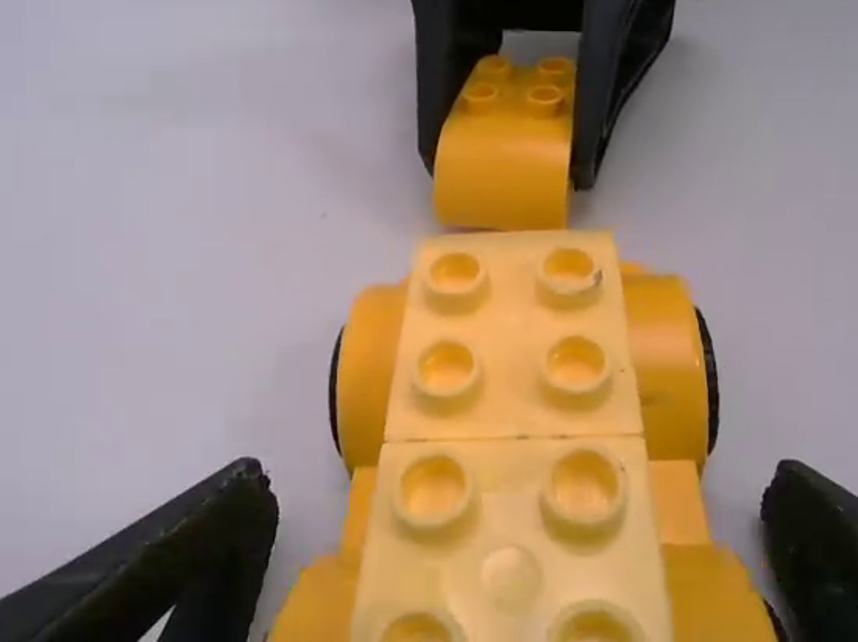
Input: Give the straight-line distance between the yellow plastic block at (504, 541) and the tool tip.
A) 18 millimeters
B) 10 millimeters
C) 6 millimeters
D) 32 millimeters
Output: D) 32 millimeters
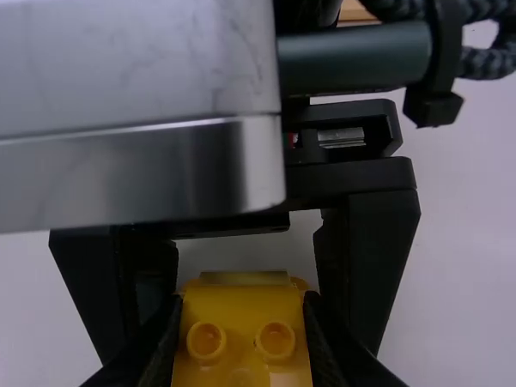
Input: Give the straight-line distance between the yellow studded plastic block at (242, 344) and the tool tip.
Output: 9 millimeters
